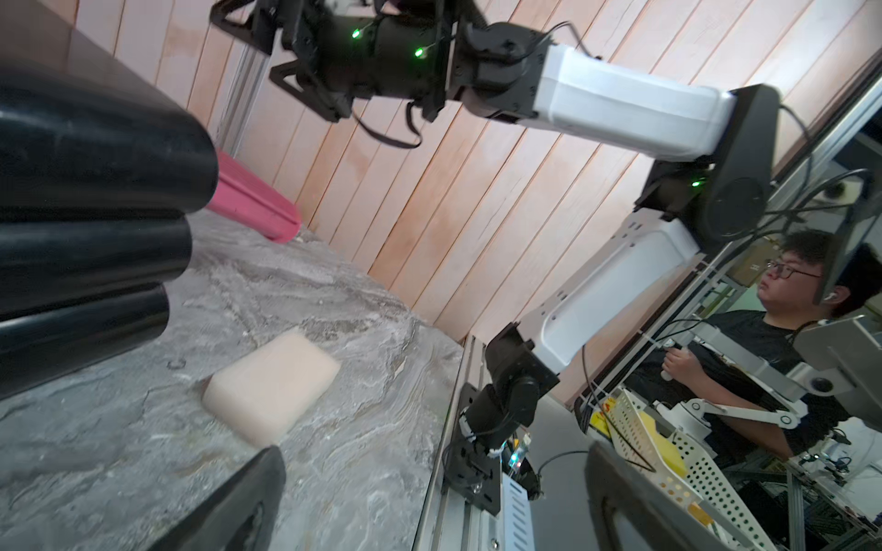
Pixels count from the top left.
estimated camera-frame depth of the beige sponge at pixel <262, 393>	0.261 m
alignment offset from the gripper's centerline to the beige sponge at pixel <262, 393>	left 0.144 m, down 0.108 m
